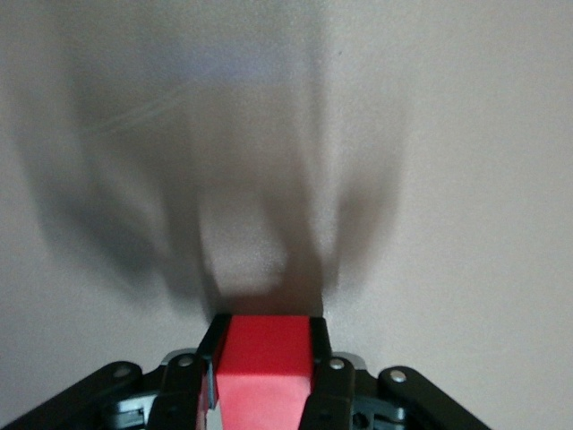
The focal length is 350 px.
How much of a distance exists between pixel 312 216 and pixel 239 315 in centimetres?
5.4

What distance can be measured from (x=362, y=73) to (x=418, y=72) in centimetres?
1.9

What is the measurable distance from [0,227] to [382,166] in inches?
5.95

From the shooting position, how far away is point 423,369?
0.560 feet

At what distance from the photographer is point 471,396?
0.18 metres

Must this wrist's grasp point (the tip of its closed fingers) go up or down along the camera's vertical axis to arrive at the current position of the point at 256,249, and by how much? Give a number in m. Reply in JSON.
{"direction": "up", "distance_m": 0.049}

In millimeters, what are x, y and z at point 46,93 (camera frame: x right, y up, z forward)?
(-85, 44, 121)

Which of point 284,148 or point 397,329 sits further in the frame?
point 397,329

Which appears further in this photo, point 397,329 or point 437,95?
point 397,329

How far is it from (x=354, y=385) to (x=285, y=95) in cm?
9.8

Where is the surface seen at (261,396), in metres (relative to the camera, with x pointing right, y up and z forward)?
(-0.009, -0.059, 0.115)

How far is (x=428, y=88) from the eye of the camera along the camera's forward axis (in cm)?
12.1

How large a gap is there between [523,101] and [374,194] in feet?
0.20

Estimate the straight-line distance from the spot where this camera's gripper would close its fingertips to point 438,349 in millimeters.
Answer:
83

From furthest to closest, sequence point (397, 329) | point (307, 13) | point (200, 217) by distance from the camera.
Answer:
point (397, 329) > point (200, 217) > point (307, 13)

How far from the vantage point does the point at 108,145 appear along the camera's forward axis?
12.8 cm

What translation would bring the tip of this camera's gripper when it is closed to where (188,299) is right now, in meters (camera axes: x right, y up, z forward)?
(-0.034, 0.026, -0.010)

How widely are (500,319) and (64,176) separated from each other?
0.20m

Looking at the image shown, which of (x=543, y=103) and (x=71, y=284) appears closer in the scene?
(x=543, y=103)

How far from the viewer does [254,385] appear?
0.373 feet

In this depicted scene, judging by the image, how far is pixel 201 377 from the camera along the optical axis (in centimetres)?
11.0

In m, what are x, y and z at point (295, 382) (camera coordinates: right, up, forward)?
(0.002, -0.054, 0.114)

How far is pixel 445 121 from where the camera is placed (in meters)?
0.12

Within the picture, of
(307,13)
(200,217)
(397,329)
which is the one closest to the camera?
(307,13)

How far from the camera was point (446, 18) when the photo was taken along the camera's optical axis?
0.11m

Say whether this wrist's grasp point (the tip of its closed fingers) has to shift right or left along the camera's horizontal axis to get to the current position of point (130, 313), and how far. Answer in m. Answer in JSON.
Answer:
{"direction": "left", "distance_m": 0.062}

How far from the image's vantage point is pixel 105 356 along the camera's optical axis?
165mm
